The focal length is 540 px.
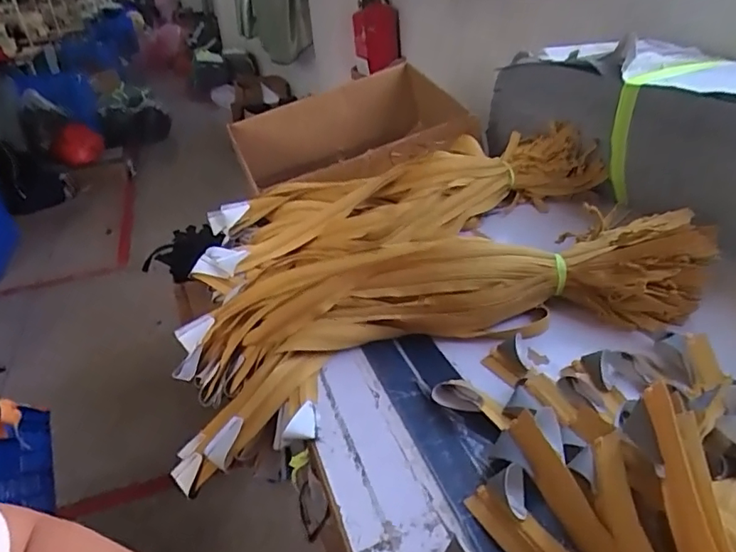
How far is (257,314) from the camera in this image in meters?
0.70

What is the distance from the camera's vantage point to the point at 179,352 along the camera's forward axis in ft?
6.41

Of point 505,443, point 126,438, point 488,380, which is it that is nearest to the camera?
point 505,443

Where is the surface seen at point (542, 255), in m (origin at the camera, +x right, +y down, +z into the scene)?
(0.214, -0.025, 0.659)

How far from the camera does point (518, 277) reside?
0.64 metres

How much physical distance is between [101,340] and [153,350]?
8.82 inches

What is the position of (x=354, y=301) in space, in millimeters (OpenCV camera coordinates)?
(-16, 31, 643)

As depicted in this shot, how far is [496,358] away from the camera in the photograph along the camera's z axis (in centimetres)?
60.3

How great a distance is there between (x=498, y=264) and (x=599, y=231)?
0.558 feet

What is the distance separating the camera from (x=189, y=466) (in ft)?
1.97

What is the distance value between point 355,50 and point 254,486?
6.034 feet

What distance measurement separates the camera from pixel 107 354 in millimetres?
1963

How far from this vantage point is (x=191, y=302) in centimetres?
146.6

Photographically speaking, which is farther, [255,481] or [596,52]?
[255,481]

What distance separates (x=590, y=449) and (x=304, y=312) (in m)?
0.34

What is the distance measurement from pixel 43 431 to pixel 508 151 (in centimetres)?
107.1

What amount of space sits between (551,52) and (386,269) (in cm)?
69.8

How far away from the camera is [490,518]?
42.6 cm

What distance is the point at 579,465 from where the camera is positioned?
0.43 metres

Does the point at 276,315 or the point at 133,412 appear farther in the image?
the point at 133,412

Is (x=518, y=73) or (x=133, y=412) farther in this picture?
(x=133, y=412)

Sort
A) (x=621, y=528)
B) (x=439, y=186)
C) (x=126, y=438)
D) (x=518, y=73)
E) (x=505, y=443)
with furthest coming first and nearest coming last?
(x=126, y=438) > (x=518, y=73) > (x=439, y=186) > (x=505, y=443) > (x=621, y=528)

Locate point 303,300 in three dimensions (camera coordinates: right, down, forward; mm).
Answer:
(-81, 31, 672)
